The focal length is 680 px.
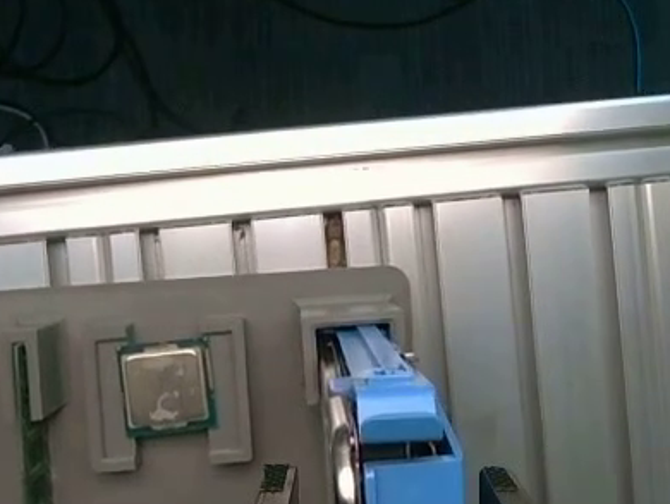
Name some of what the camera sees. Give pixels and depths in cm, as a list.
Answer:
- square processor chip (165, 387): 27.7 cm
- flat rectangular disk (409, 442): 14.3 cm
- grey plastic holder tray (258, 305): 28.9 cm

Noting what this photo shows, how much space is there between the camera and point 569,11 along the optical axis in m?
1.133

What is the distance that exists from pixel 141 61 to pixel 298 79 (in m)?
0.257

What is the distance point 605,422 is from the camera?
30.5 centimetres

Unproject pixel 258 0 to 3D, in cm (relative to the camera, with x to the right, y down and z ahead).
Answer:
(-12.6, -41.3, 110.6)

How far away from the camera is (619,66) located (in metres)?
1.138

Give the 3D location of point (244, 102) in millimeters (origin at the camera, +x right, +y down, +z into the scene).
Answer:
(-148, -245, 1108)

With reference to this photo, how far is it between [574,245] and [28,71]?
104.4 centimetres

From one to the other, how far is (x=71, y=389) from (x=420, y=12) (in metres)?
0.984

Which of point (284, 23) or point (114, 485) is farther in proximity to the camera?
point (284, 23)

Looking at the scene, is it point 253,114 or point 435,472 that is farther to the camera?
point 253,114

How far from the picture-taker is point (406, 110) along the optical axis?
112.2 cm

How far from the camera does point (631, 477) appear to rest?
306mm

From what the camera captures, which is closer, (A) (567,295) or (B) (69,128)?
(A) (567,295)

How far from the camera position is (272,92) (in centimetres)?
111.0

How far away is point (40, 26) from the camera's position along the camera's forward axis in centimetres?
109.9

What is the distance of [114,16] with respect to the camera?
3.608 ft
